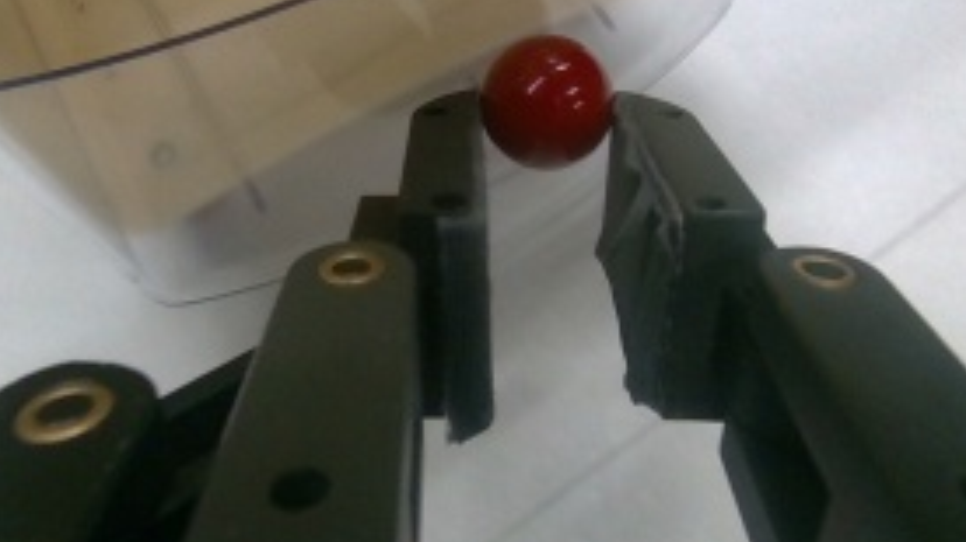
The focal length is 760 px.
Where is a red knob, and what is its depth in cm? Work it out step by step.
Pixel: (547, 99)
Endpoints: (546, 36), (546, 166)
Apparent size = 166 − 36 = 130 px
Actual size ≈ 2.0 cm
Depth = focal length × actual size / apparent size = 760 × 2.0 / 130 = 11.7 cm
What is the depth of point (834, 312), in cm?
7.5
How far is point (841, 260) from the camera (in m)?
0.083
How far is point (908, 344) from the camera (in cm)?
7.0
